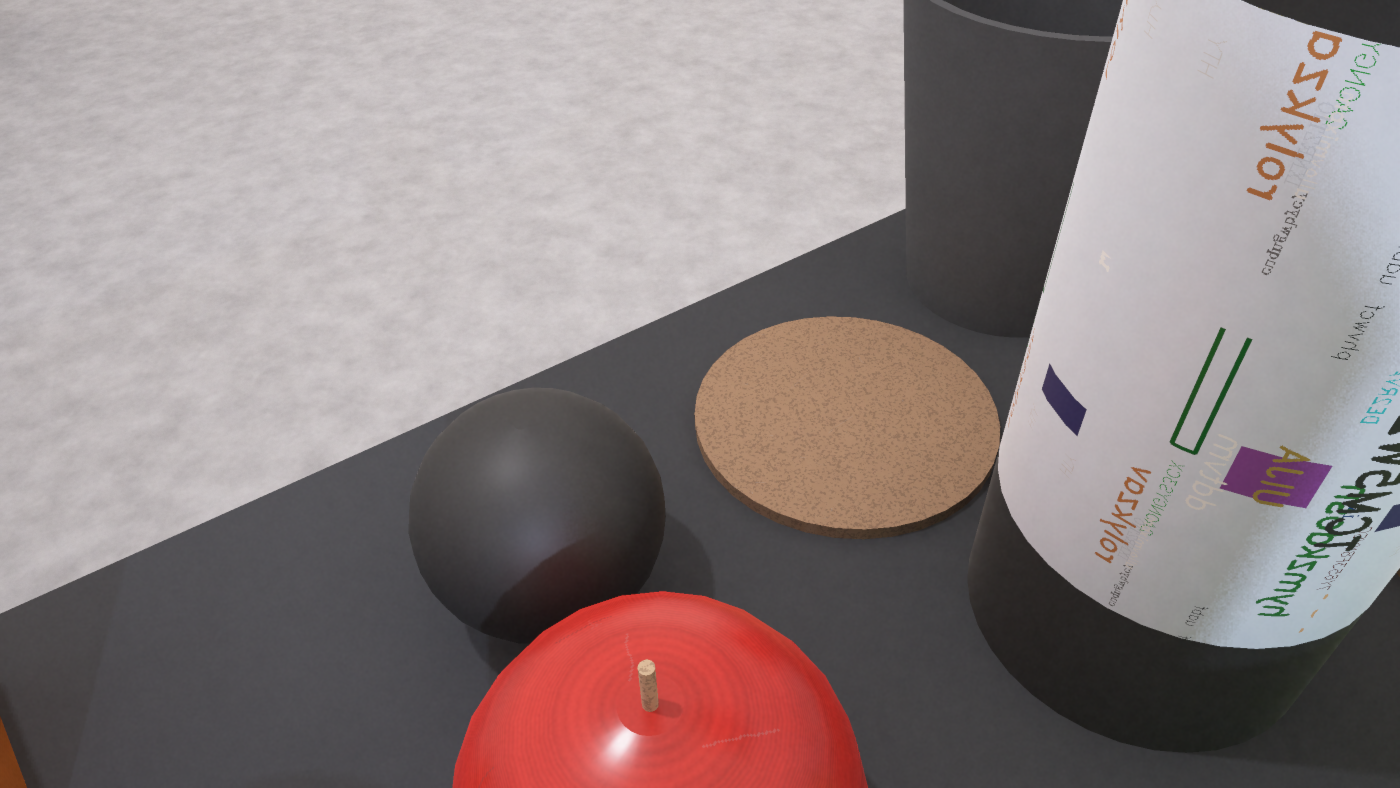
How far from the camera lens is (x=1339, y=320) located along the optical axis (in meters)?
0.129

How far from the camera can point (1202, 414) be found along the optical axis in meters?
0.149

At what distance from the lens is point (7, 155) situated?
217.8 centimetres

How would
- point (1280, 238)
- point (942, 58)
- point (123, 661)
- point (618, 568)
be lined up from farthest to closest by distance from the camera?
point (942, 58), point (123, 661), point (618, 568), point (1280, 238)

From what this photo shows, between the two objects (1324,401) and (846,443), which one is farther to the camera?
(846,443)

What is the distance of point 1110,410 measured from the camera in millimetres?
162

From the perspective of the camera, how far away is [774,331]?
0.303 m

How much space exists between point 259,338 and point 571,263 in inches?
22.17

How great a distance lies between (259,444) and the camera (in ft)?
4.923

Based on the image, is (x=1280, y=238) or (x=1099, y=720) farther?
(x=1099, y=720)

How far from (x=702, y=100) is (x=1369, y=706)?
87.97 inches

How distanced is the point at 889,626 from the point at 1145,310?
0.108 meters

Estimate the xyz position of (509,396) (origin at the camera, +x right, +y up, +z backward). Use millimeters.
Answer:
(-41, -1, -210)

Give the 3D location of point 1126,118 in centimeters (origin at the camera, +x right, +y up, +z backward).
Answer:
(6.3, 4.0, -14.3)

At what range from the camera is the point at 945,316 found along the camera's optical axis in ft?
1.018

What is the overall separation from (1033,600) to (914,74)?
14.7 centimetres

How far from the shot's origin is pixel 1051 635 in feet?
0.658
